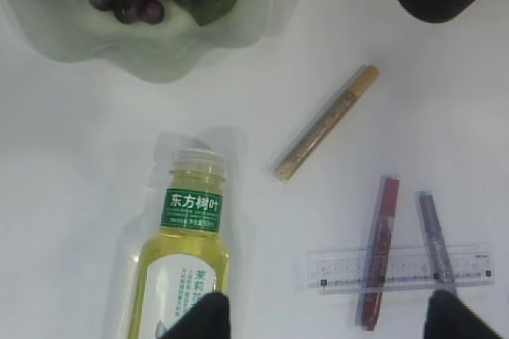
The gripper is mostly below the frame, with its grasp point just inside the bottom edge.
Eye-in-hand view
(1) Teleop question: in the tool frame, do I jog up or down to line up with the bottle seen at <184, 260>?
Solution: To aim directly at the bottle seen at <184, 260>, the end effector must shift, in its own frame, down.
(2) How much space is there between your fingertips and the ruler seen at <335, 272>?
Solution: About 12.1 inches from the ruler seen at <335, 272>.
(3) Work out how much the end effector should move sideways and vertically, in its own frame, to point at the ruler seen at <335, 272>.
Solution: The in-plane displacement from the gripper axis to the ruler seen at <335, 272> amounts to 0.4 inches to the right and 5.6 inches down.
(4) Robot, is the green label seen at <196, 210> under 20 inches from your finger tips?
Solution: yes
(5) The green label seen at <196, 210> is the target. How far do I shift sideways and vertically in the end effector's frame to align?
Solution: You'd move 3.5 inches to the left and 2.6 inches down.
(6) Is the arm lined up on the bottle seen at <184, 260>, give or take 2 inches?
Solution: no
